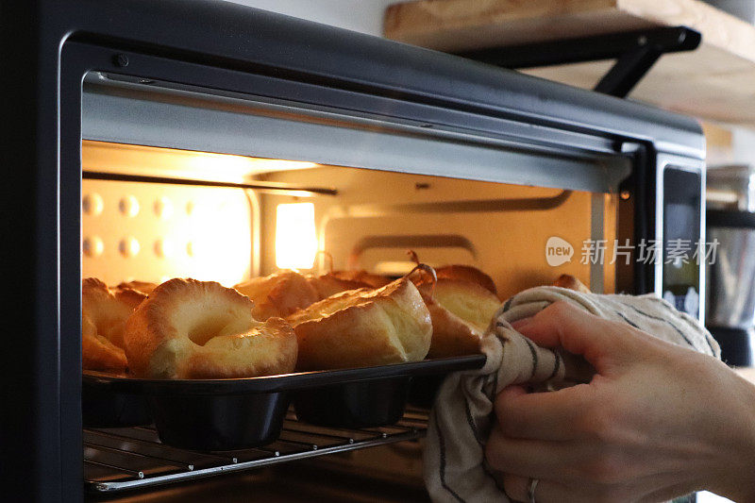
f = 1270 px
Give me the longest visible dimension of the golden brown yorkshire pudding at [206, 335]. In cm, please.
8.9
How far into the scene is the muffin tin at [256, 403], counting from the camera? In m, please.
0.664
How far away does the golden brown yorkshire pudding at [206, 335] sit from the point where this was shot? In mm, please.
695
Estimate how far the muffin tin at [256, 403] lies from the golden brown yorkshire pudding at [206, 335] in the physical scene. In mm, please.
54
